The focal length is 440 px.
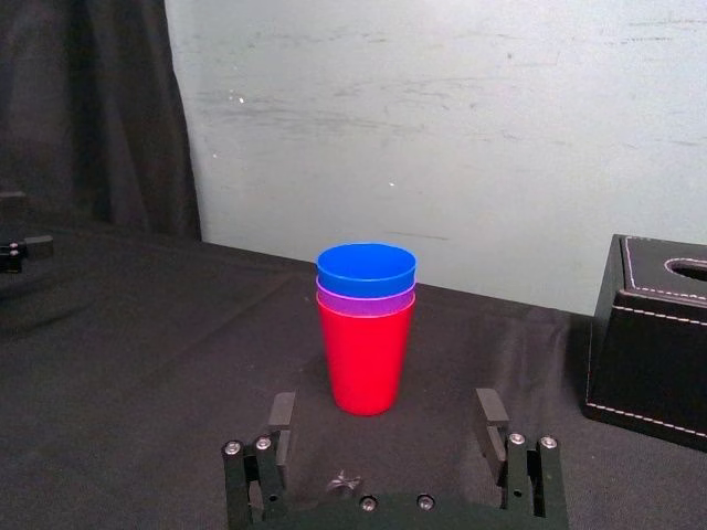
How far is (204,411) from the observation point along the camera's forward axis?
299 millimetres

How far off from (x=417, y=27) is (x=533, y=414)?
0.604 m

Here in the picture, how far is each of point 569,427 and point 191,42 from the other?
2.994ft

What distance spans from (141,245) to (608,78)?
2.243 feet

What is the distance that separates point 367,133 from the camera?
2.490 feet

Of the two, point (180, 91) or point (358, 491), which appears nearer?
point (358, 491)

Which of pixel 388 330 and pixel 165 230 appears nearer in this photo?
pixel 388 330

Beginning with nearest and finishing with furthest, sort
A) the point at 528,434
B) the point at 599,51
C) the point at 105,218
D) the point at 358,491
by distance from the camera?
1. the point at 358,491
2. the point at 528,434
3. the point at 599,51
4. the point at 105,218

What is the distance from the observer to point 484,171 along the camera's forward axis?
2.294 feet

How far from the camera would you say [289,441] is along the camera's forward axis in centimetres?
15.7

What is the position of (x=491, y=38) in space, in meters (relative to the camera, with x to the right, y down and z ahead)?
(0.194, -0.342, 0.631)

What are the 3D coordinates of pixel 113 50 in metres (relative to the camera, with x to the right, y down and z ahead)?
(-0.448, -0.407, 0.789)

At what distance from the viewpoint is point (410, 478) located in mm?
248

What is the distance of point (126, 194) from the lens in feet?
2.852

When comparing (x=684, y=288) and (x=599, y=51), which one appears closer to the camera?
(x=684, y=288)

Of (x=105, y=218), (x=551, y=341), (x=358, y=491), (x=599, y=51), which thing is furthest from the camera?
(x=105, y=218)

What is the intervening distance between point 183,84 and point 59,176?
0.977 feet

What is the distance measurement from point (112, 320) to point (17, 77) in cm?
59.1

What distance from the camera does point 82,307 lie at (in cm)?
43.8

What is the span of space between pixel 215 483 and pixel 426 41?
0.665 metres

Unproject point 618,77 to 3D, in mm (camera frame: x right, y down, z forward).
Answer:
(353, -264, 585)

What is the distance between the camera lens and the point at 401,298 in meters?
0.261

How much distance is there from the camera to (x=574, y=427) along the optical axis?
0.933ft
